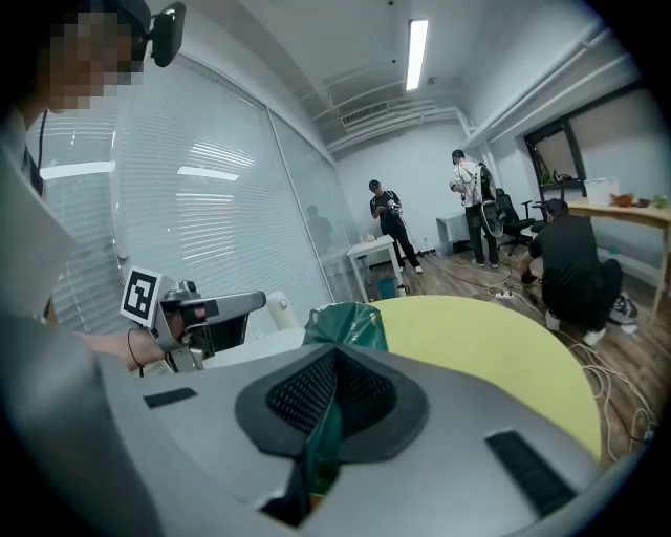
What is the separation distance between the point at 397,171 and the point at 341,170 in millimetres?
1152

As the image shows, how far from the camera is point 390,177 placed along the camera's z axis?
2799 millimetres

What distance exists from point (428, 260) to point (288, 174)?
8.999 ft

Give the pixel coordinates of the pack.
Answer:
(345,323)

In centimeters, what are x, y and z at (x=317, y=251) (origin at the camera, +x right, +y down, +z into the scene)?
(-15.1, -11.9, 128.5)

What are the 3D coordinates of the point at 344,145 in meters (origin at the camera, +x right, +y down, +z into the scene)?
(0.168, -2.281, 2.563)

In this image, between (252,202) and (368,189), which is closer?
(252,202)

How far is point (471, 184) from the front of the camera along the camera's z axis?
1.562 m

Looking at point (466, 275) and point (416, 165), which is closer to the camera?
point (466, 275)

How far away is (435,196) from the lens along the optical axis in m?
2.649

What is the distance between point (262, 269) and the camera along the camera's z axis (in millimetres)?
739

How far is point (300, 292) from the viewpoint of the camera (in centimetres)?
97.1

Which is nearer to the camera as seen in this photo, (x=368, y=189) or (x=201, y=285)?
(x=201, y=285)

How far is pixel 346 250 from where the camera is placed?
2094 millimetres

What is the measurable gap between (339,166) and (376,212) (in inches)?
57.35

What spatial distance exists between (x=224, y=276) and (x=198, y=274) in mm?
105

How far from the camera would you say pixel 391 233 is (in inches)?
98.08

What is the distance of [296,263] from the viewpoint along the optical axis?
1.003 metres
